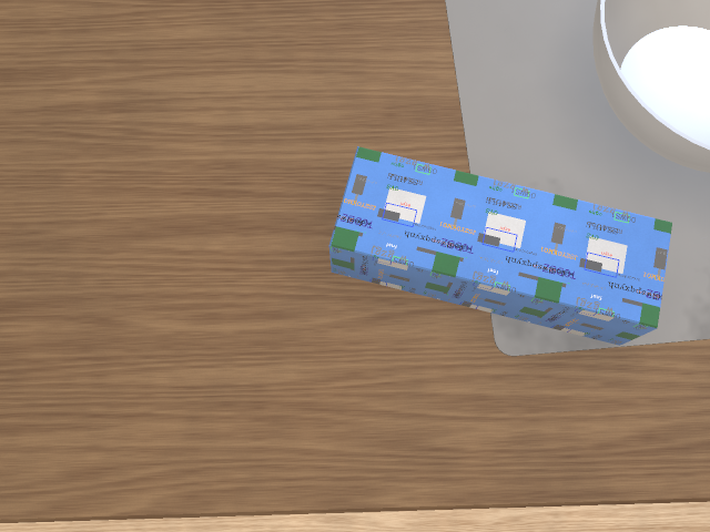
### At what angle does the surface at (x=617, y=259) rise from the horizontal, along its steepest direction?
0°

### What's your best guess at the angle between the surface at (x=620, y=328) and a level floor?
90°

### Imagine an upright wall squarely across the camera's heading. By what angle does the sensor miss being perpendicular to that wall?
16°

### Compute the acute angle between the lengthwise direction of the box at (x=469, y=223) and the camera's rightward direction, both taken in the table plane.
15°

